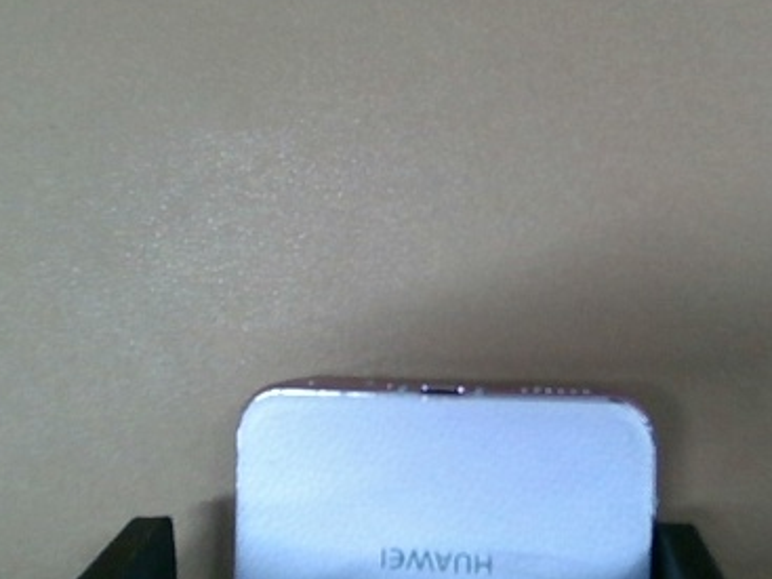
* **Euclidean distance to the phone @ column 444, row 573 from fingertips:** 2.4 centimetres
